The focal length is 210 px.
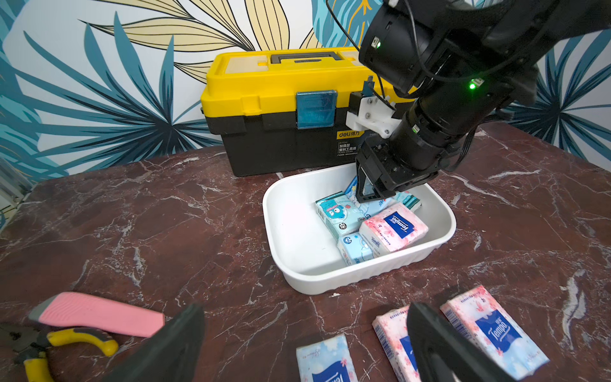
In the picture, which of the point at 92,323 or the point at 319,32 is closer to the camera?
the point at 92,323

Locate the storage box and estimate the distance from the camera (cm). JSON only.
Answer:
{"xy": [291, 231], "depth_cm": 34.2}

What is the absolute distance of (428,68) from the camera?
0.183 meters

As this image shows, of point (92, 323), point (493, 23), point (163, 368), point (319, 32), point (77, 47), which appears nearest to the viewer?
point (163, 368)

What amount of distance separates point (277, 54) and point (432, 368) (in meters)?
0.474

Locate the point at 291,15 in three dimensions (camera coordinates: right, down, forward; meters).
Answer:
(-0.029, -0.352, 0.461)

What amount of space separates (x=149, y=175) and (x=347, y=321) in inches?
18.10

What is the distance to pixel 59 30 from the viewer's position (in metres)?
0.352

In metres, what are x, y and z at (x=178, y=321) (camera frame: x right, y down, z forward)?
(-0.047, 0.045, 0.079)

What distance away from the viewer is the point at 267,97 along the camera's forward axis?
0.330 m

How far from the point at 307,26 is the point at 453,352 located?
22.64 inches

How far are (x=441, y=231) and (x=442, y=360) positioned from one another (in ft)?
0.822

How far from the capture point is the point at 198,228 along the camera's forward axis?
35.2 cm

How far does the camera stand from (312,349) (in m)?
0.214

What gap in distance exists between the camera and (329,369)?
0.201 m

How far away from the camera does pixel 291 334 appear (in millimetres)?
247

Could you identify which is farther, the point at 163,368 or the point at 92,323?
the point at 92,323

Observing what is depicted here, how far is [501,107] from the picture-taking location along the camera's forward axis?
6.93 inches
